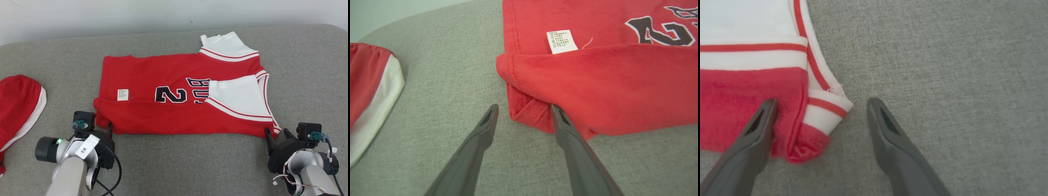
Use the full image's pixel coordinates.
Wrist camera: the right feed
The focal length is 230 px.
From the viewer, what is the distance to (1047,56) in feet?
0.431

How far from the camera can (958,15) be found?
13.3cm

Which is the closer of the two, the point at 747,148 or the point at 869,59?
the point at 747,148

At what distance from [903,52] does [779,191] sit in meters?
0.087

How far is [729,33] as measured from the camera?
0.335 ft

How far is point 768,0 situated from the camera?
0.111 metres

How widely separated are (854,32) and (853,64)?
2.0 centimetres

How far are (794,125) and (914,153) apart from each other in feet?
0.154

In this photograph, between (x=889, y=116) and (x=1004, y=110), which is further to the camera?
(x=1004, y=110)

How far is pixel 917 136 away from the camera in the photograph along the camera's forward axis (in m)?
0.107

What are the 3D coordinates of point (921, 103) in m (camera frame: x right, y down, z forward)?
(0.021, 0.002, 0.112)

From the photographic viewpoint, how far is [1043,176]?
4.35 inches

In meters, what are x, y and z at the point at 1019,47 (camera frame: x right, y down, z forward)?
(0.075, -0.026, 0.130)

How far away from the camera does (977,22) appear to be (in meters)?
0.133

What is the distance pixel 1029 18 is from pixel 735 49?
0.525 feet

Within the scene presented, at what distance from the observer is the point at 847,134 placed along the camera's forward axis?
0.101 m

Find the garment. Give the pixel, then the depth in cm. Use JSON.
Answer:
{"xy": [815, 118], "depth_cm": 9.2}

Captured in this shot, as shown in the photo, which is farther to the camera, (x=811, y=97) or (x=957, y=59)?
(x=957, y=59)
